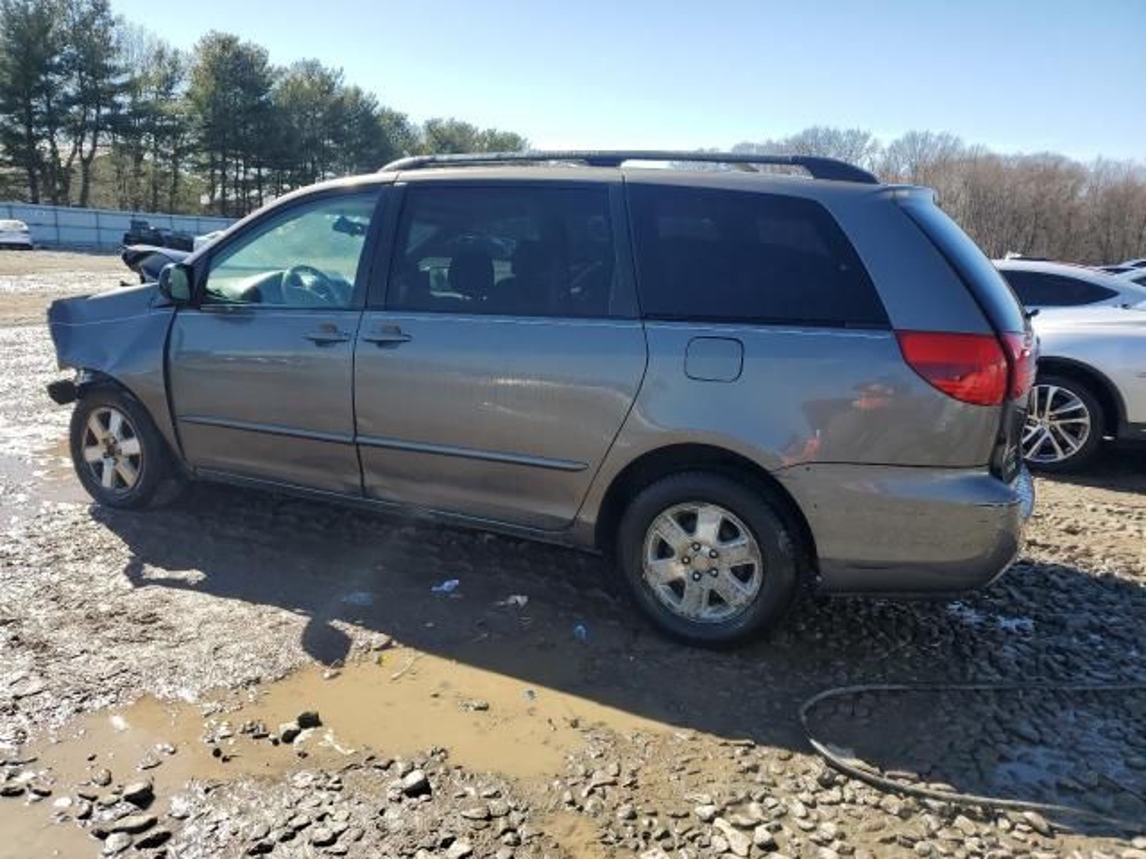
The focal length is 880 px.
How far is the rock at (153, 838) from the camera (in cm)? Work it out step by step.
Opposite edges: (135, 843), (172, 835)
True span ≈ 10.6 cm
Span in pixels = √((172 - 135)² + (843 - 835)²) = 38 px
Depth = focal length · true span / span in pixels = 880 · 10.6 / 38 = 245.5 cm
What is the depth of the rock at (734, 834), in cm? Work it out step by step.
Opposite edges: (718, 817), (747, 856)
True span ≈ 14.0 cm
Span in pixels = √((747 - 718)² + (856 - 817)²) = 49 px
Depth = focal length · true span / span in pixels = 880 · 14.0 / 49 = 251.4 cm
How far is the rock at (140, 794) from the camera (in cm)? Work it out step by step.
Opposite edges: (121, 794), (155, 794)
True span ≈ 9.9 cm
Span in pixels = 155 - 121 = 34 px
Depth = focal length · true span / span in pixels = 880 · 9.9 / 34 = 256.2 cm
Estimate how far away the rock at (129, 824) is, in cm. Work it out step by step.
Opposite edges: (110, 824), (155, 824)
True span ≈ 12.9 cm
Span in pixels = 155 - 110 = 45 px
Depth = focal length · true span / span in pixels = 880 · 12.9 / 45 = 252.3 cm
